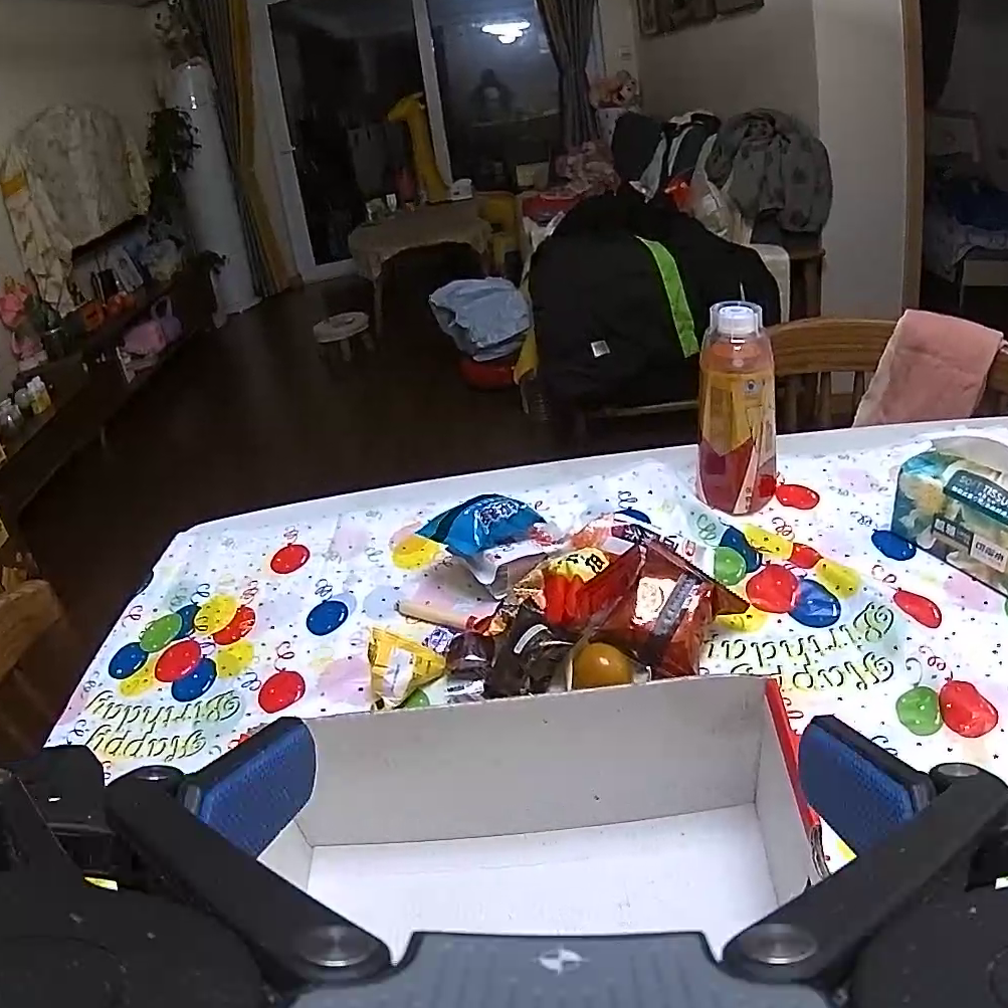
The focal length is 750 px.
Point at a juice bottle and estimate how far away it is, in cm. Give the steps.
Pixel: (736, 357)
Endpoints: (698, 408), (774, 408)
Size in pixels = 774 − 698 = 76 px
Actual size ≈ 6.5 cm
Depth = focal length × actual size / size in pixels = 750 × 6.5 / 76 = 64.1 cm
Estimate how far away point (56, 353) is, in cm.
274.8
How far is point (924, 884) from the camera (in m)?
0.065
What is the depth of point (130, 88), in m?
3.392
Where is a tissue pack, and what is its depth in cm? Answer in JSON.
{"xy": [976, 502], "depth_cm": 52.6}
